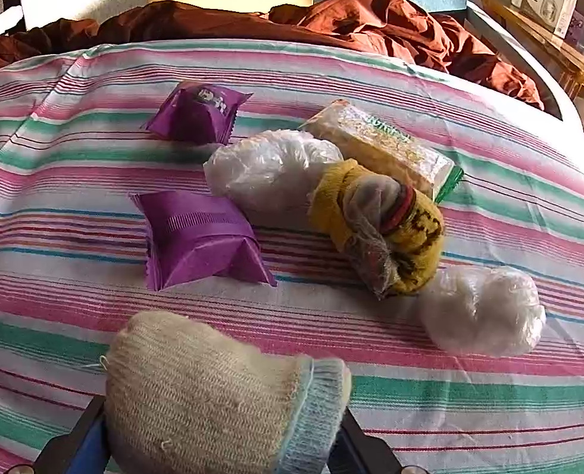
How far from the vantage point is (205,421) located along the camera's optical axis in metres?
0.081

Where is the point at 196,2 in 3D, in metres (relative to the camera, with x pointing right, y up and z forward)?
(-0.188, 0.572, 0.724)

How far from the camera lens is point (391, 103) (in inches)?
11.83

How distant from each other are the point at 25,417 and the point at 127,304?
0.247 ft

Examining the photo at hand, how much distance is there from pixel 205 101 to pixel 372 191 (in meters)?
0.126

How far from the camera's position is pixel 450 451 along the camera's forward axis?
0.139m

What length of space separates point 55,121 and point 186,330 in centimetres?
26.6

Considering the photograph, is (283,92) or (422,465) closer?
(422,465)

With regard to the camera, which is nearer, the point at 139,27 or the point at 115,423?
the point at 115,423

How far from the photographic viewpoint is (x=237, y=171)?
0.177 metres

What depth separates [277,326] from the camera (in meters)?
0.166

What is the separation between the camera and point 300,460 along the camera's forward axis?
7.8 centimetres

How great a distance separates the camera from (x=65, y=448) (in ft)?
0.215

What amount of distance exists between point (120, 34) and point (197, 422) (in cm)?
42.8

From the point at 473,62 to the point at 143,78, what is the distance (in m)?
0.513

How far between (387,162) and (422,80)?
7.14 inches

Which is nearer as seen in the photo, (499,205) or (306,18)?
(499,205)

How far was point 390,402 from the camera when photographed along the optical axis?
0.151 m

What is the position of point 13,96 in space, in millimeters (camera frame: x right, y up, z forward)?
(-274, 166, 281)

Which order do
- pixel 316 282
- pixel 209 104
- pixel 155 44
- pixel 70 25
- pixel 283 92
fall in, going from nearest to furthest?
pixel 316 282 → pixel 209 104 → pixel 283 92 → pixel 155 44 → pixel 70 25

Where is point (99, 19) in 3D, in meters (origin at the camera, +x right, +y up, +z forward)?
(-0.441, 0.589, 0.727)

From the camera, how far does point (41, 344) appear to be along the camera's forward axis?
0.140m

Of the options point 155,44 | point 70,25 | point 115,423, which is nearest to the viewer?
point 115,423
